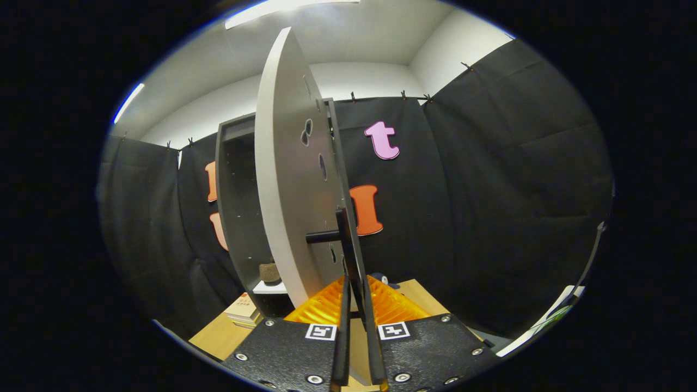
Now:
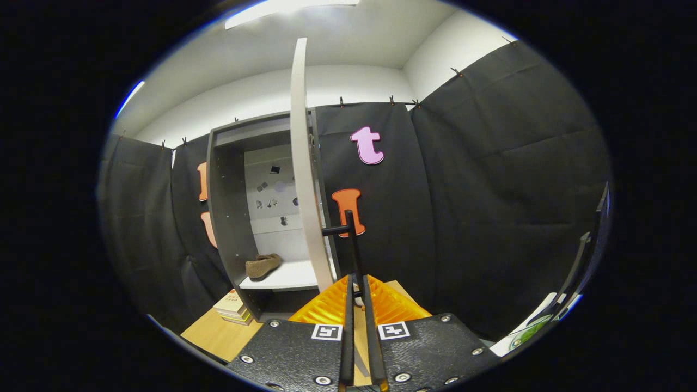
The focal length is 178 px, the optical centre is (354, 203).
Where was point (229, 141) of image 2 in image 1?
[239, 135]
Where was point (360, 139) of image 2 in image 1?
[375, 133]
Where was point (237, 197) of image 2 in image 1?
[249, 196]
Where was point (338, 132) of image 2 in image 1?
[352, 127]
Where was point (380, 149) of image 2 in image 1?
[395, 144]
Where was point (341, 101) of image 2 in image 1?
[352, 96]
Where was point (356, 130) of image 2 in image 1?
[370, 125]
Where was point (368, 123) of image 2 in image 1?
[382, 118]
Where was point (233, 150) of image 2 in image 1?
[242, 146]
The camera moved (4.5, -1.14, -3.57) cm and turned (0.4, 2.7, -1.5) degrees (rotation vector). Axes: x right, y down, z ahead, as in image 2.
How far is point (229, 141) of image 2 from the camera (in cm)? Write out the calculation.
Same point in image 1: (239, 135)
Lens distortion: too large to triangulate
Depth by eye ≈ 45.1 cm
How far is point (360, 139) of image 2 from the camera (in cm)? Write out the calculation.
Same point in image 1: (375, 133)
Lens distortion: too large to triangulate
Depth by eye ≈ 97.1 cm
